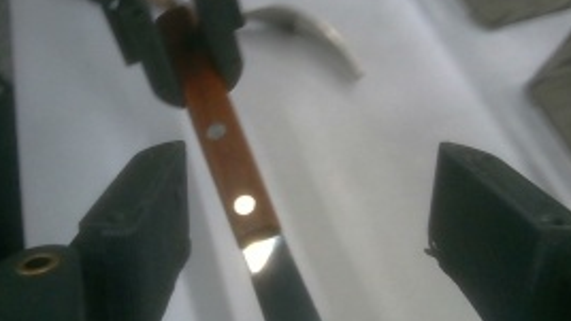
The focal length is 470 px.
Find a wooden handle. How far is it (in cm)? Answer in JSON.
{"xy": [235, 177], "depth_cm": 13.6}
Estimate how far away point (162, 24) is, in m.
0.17
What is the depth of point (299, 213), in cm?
19.6
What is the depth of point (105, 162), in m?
0.20
